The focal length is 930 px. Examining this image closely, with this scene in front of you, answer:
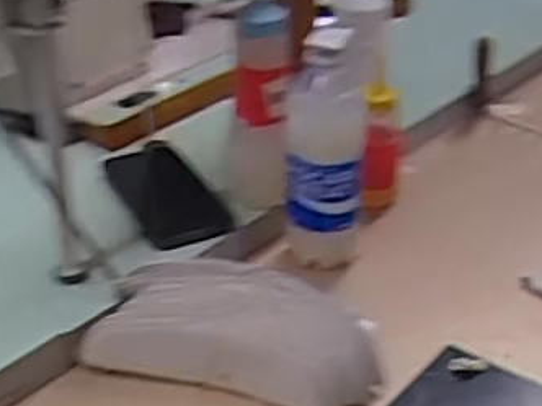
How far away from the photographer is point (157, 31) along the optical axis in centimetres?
115.5

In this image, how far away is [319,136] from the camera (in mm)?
778

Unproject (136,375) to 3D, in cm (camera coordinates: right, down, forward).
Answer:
(-10.0, 12.9, 68.6)

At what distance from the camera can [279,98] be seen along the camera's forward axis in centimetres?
79.7

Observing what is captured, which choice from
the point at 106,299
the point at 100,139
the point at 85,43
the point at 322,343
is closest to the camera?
the point at 322,343

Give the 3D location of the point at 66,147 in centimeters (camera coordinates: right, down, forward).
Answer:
(-20.5, -5.5, 93.7)

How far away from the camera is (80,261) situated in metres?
0.76

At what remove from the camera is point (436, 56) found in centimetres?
139.3

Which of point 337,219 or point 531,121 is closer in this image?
point 337,219

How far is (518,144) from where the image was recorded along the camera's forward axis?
3.368 feet

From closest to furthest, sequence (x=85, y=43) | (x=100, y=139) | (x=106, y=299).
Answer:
(x=106, y=299)
(x=100, y=139)
(x=85, y=43)

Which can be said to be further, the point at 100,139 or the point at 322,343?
the point at 100,139

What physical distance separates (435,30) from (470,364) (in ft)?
2.67

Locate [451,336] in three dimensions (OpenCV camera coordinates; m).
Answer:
(0.144, 0.107, 0.732)

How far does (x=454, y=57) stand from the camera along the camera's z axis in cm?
141.4

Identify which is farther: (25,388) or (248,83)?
(248,83)

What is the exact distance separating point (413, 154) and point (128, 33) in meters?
0.37

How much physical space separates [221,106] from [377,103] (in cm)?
21.4

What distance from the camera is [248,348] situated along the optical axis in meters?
0.66

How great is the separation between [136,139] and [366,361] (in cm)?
40.9

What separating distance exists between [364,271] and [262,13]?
9.29 inches

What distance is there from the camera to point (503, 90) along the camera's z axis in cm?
109.8

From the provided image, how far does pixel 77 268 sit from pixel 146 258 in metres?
0.06
